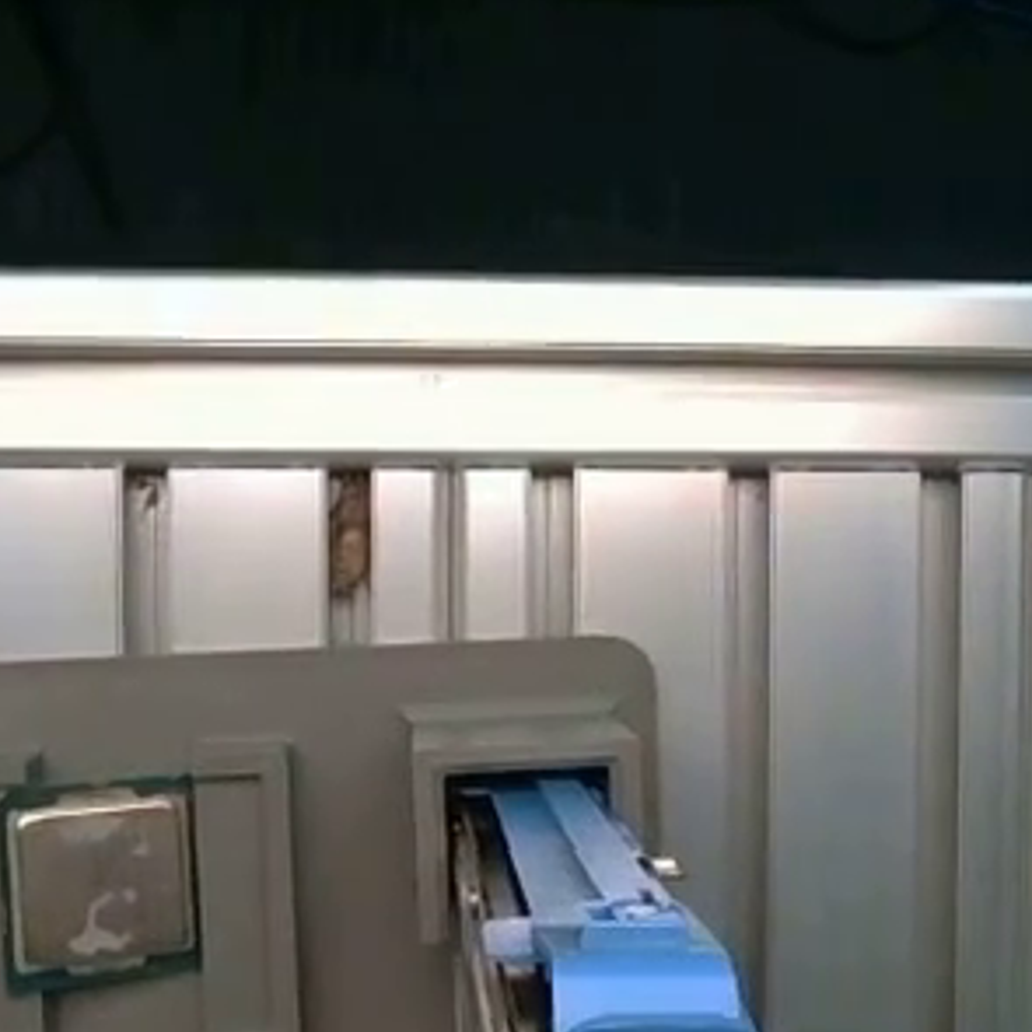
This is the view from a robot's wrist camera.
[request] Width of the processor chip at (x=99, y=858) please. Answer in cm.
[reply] 3.3cm
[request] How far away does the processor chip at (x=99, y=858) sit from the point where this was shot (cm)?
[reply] 25.4cm
